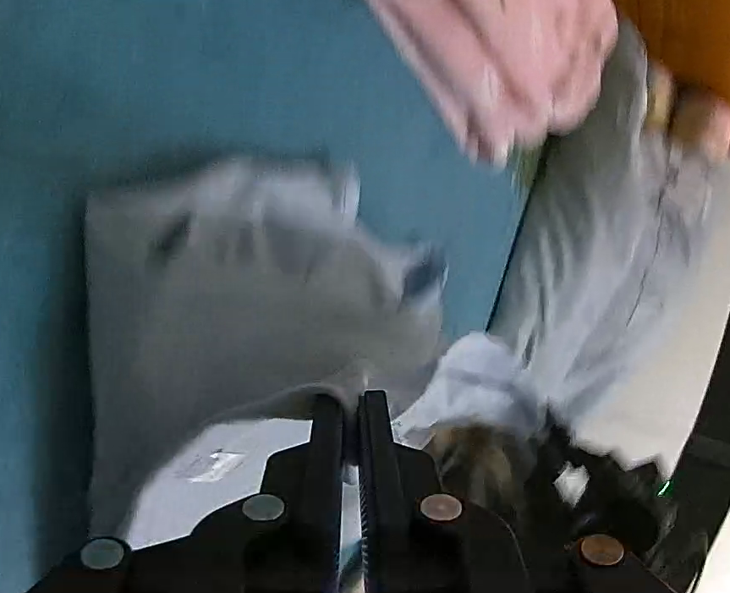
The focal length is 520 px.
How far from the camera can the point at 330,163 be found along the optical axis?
0.866ft

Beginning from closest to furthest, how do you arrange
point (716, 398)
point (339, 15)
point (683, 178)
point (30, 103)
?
point (30, 103) → point (339, 15) → point (683, 178) → point (716, 398)

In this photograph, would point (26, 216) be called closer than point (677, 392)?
Yes

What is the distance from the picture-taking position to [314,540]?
7.4cm

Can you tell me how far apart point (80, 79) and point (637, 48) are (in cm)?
83.8

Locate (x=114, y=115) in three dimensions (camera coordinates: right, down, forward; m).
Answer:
(-0.081, -0.058, 0.147)

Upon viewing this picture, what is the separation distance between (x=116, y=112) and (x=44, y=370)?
9.1 cm

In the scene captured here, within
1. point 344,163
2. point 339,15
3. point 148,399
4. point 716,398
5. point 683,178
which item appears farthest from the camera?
point 716,398

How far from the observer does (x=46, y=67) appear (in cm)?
11.9

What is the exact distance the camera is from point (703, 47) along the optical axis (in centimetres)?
86.8

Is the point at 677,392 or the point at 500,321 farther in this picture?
the point at 677,392

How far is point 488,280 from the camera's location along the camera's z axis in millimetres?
613

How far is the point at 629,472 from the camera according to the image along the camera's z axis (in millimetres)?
368

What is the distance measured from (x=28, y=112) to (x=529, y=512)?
44.9 cm

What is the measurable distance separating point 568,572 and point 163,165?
17.3cm

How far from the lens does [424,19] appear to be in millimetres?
251

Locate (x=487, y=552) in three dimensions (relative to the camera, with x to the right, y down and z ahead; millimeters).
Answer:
(17, 36, 66)

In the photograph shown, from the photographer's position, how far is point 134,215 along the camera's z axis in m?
0.16

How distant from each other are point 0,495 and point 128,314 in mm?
90

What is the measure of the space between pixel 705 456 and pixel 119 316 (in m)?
1.97

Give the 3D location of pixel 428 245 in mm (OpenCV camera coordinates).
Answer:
(52, -41, 419)

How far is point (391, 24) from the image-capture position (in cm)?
26.6

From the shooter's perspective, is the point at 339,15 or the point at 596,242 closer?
the point at 339,15
